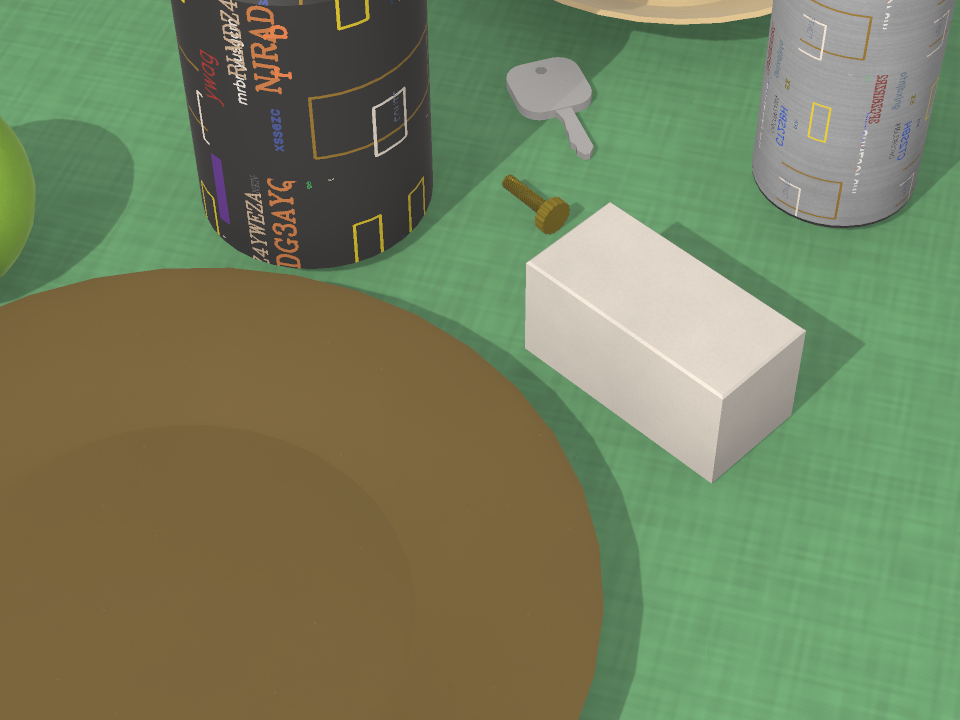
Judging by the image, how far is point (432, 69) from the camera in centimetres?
67.3

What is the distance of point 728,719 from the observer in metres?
0.498

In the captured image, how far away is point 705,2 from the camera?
0.690 metres

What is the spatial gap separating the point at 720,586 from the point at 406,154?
163mm

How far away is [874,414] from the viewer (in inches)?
22.30

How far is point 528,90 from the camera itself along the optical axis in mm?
659

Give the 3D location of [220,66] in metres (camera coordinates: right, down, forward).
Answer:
(-0.074, -0.083, 0.548)

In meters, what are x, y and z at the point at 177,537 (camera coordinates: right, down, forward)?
(-0.084, 0.049, 0.533)

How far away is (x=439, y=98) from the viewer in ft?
2.173

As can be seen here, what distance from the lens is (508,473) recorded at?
0.534m

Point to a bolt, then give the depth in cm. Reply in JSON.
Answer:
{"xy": [544, 209], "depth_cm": 61.0}

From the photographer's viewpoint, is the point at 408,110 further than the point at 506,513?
Yes

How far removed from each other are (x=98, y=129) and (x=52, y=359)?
0.383ft

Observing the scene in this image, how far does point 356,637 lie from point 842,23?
8.77 inches

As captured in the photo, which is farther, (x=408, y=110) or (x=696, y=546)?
(x=408, y=110)

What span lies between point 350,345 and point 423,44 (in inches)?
3.60

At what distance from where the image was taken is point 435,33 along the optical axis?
68.6 cm

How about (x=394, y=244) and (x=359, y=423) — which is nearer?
(x=359, y=423)
